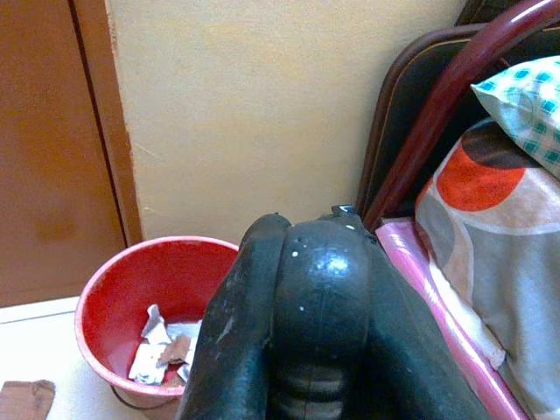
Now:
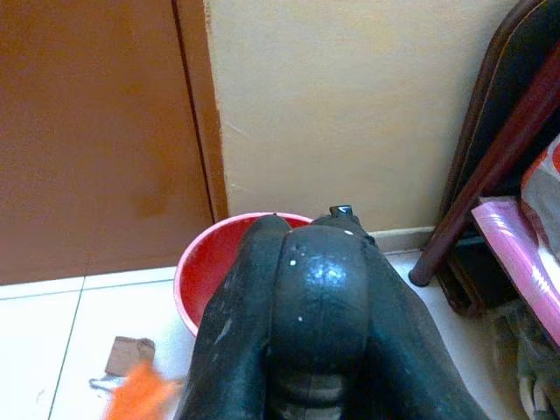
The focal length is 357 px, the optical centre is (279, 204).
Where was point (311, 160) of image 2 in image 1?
[227, 183]
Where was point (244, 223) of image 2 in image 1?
[158, 248]
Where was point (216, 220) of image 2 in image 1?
[129, 244]
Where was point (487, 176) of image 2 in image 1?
[387, 199]
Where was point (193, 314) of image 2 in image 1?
[98, 351]
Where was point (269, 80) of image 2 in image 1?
[181, 104]
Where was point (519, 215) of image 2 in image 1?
[414, 235]
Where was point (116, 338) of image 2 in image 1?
[6, 383]
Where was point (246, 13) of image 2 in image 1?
[155, 38]
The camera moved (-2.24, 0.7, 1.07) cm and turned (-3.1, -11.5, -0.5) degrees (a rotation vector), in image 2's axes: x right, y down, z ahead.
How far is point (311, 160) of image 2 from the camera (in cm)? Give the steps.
Match in image 1: (227, 183)
Lens distortion: small
Corrected for the turn = (227, 183) rotated by (3.1, 11.5, 0.5) degrees = (299, 164)
Disparity in x = 299 − 311 = -12 px
Pixels from centre = 299 − 279 = 20 px
Depth = (focal length × move right − pixels from centre × move ahead) / disparity = (357 × (-2.24) − 20 × 1.07) / (-12) = (-799.68 − 21.4) / (-12) = -821.08 / (-12) = 68.4 cm
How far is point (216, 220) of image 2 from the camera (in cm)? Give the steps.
Match in image 1: (129, 244)
Lens distortion: small
Corrected for the turn = (129, 244) rotated by (3.1, 11.5, 0.5) degrees = (208, 222)
Disparity in x = 208 − 216 = -8 px, too small to triangulate
Depth ≈ 75.9 cm
